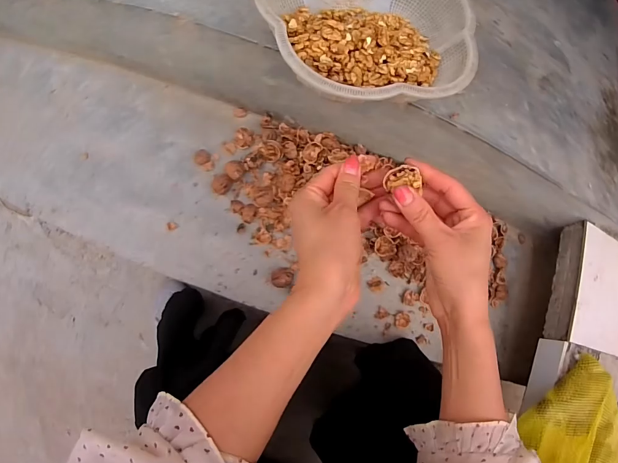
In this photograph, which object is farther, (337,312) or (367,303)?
(367,303)

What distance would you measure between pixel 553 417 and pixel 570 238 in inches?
12.57

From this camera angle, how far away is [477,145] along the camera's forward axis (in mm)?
475

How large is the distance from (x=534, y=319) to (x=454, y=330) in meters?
0.52

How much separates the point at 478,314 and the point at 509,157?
0.31 meters

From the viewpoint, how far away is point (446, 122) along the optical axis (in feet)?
1.51

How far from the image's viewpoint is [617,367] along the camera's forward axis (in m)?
0.50

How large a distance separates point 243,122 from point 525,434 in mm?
685

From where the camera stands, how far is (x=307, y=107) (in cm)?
55.4

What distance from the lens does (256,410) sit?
0.772 ft

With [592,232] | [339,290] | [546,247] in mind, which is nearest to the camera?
[339,290]

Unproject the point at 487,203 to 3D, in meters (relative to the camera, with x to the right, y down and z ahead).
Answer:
(0.329, -0.054, 0.646)

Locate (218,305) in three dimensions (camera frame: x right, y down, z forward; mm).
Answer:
(-154, 123, 614)

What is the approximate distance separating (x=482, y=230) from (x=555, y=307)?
40.6 cm

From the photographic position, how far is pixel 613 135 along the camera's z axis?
0.54 m

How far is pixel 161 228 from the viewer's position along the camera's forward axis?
56.9 cm

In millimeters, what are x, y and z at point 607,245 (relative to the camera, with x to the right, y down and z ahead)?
(536, 21, 525)

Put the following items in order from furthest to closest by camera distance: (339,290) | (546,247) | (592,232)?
(546,247), (592,232), (339,290)

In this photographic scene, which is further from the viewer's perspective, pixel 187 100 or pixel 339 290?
pixel 187 100

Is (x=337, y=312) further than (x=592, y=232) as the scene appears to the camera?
No

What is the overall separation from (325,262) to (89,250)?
23.99 inches

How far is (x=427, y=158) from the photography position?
1.826 feet

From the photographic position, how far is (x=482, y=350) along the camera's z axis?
265 mm
